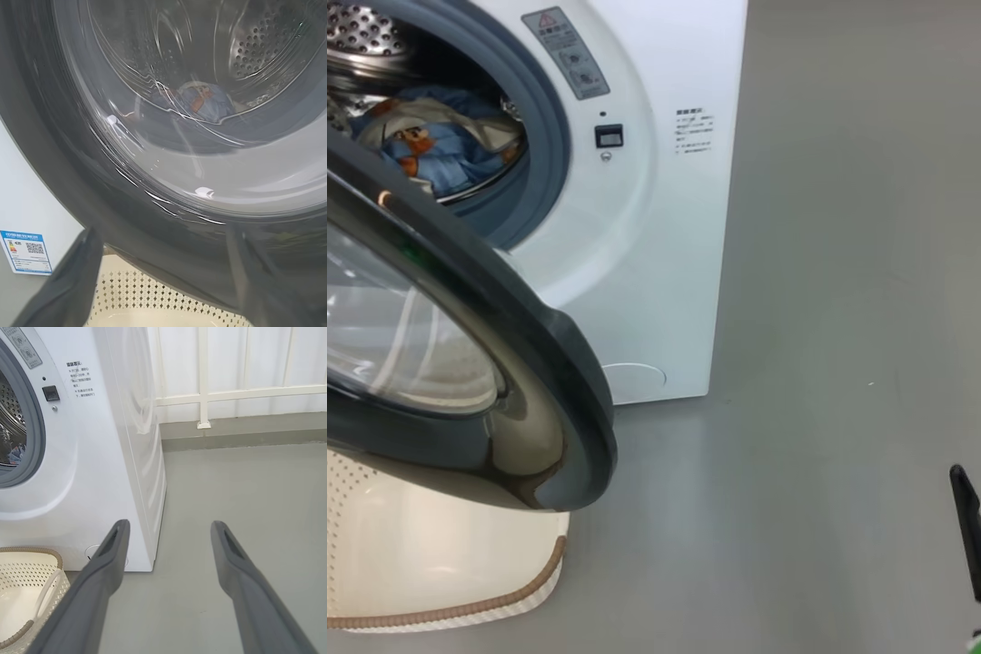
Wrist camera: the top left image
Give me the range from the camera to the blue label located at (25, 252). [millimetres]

Around 495 mm.

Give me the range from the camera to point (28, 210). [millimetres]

Around 438 mm.

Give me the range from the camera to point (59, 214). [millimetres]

Around 439 mm.

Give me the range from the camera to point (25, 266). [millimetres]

Around 516 mm.

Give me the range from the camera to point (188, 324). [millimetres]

Around 507 mm.

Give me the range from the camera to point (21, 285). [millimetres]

Around 534 mm.

